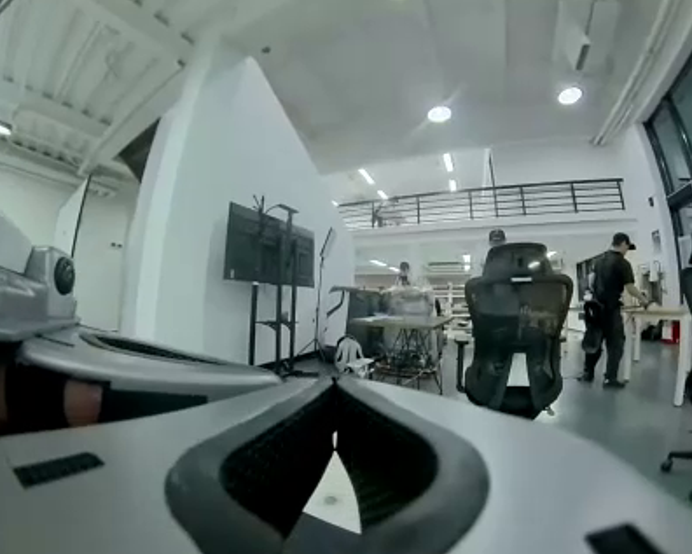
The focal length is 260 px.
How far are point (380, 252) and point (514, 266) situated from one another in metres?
5.467

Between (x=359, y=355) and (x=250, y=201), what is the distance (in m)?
2.114

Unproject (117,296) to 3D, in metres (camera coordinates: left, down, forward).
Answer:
(3.520, 0.373, 3.308)

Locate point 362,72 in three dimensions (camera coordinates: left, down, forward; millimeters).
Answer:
(-371, -4162, 4456)

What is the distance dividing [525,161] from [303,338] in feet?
21.347

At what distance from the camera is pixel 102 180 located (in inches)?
105.23

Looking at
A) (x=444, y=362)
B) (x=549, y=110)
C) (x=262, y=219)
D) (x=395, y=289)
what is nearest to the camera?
(x=262, y=219)

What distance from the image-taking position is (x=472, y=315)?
1.241 m

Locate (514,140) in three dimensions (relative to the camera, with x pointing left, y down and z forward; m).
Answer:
(-4.081, -3.174, 5.199)

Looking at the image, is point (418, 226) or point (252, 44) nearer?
point (252, 44)

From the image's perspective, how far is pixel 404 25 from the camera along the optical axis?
11.107 feet

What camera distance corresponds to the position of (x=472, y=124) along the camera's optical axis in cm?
548.6

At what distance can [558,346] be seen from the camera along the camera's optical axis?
3.594 feet

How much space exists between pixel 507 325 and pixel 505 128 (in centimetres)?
635.0

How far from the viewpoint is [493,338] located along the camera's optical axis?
1189mm

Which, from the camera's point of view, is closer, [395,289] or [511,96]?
[395,289]

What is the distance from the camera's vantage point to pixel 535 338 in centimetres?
109.2

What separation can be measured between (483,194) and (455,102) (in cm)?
237.3

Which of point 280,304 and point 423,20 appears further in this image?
point 423,20

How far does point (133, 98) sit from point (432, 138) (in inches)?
246.99

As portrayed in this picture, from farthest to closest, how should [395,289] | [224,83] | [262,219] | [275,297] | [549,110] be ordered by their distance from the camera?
[549,110] → [395,289] → [275,297] → [262,219] → [224,83]

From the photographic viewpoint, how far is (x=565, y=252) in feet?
15.717

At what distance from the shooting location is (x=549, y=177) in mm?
5113
